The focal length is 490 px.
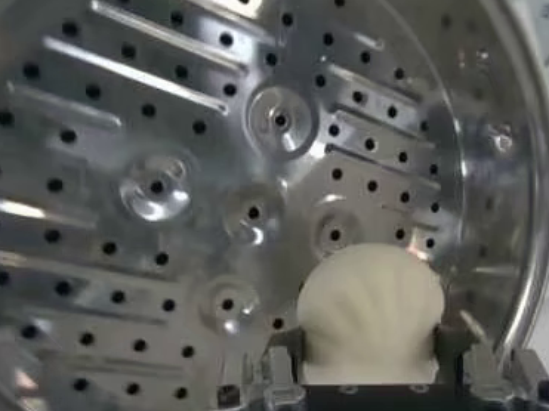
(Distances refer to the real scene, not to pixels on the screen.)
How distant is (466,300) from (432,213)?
5.9 centimetres

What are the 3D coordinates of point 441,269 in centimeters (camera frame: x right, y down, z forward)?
(10.9, 4.2, 30.5)

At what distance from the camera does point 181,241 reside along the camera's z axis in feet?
0.846

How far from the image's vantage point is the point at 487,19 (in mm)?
227

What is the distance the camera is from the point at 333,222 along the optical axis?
0.283m

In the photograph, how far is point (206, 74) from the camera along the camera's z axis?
0.826ft

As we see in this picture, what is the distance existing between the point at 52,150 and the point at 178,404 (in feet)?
0.466

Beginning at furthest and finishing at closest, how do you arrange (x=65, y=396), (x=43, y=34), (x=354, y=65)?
(x=354, y=65), (x=65, y=396), (x=43, y=34)

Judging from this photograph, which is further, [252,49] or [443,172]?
[443,172]

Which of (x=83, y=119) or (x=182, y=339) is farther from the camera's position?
(x=182, y=339)

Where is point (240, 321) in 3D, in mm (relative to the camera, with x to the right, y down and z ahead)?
(-18, 64, 271)

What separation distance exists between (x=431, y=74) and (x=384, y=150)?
0.053 m

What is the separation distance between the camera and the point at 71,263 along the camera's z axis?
9.65 inches

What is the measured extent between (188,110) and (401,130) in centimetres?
12.6

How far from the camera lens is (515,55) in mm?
228

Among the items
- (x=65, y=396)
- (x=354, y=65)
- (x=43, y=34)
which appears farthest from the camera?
(x=354, y=65)

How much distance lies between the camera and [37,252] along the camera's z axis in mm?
240

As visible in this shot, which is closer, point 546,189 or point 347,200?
point 546,189

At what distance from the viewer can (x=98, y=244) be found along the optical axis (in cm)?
24.7

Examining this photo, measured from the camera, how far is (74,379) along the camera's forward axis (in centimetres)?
25.2

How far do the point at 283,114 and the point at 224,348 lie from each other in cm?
13.0

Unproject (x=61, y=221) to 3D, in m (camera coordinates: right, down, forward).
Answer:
(-0.096, 0.008, 0.241)

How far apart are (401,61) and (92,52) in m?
0.164
